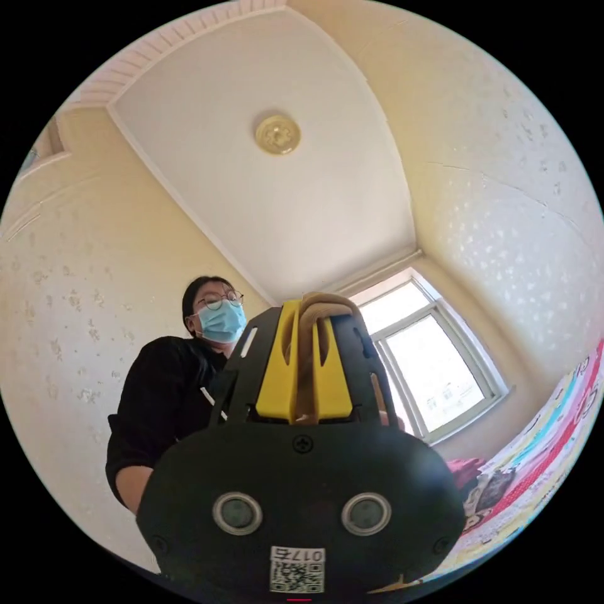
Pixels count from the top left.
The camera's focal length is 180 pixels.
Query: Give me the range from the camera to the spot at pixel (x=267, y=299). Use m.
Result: 2.475 m
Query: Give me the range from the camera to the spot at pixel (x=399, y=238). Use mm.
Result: 2031 mm
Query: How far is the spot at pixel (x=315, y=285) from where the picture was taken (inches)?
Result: 96.1 in
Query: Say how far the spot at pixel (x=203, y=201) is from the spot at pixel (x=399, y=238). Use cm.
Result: 238.5 cm
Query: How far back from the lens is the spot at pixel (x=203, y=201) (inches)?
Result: 56.3 in
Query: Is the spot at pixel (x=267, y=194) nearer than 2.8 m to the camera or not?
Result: yes
